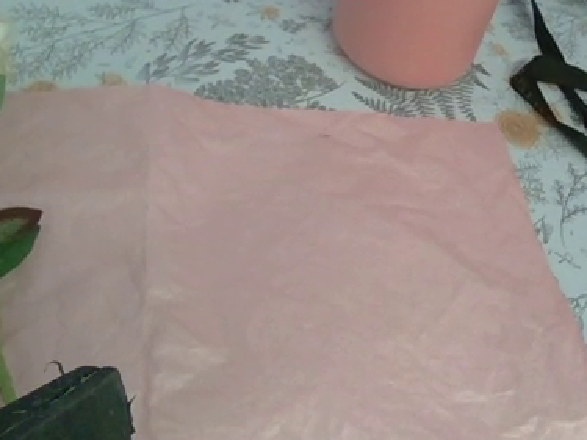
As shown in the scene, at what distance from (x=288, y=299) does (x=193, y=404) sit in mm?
79

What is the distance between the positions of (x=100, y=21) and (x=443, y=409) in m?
0.363

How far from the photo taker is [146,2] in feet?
1.772

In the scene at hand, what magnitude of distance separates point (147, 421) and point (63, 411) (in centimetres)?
28.6

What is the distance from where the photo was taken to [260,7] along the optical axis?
1.846 ft

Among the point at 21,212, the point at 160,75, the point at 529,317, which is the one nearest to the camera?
the point at 21,212

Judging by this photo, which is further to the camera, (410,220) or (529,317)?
(410,220)

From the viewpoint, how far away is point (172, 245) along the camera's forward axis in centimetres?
42.0

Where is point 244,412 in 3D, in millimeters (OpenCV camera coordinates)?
(-23, 99, 372)

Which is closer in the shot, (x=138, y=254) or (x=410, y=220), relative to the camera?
(x=138, y=254)

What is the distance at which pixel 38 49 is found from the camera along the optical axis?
1.620ft

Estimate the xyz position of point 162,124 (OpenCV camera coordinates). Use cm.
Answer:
(-8.4, -6.4, 46.8)

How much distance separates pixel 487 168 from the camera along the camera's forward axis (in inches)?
19.84

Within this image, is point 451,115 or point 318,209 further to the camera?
point 451,115

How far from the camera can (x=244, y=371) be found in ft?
1.263

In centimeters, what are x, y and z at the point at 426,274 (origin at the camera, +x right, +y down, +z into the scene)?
(8.7, 3.6, 43.9)

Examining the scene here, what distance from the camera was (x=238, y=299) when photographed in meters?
0.409

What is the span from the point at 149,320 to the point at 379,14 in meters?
0.264

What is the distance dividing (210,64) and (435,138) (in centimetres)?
17.7

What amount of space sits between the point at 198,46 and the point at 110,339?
239 mm

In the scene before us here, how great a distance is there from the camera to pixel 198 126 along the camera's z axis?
0.474 metres

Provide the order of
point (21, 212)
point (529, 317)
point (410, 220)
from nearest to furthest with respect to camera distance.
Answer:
point (21, 212) → point (529, 317) → point (410, 220)

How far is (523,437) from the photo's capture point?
15.14 inches
